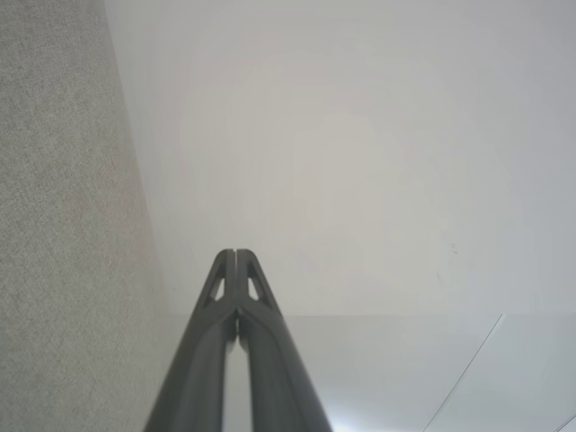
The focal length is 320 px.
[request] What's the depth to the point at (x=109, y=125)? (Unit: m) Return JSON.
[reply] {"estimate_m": 0.278}
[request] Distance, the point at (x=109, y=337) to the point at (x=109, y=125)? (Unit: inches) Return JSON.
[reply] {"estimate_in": 7.9}
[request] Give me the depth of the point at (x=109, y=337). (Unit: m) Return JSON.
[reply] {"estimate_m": 0.268}
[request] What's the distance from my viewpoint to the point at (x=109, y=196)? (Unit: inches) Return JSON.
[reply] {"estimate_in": 10.6}
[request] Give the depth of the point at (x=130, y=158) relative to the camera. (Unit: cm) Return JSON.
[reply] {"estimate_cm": 33.2}
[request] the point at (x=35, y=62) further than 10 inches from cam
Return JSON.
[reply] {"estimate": false}
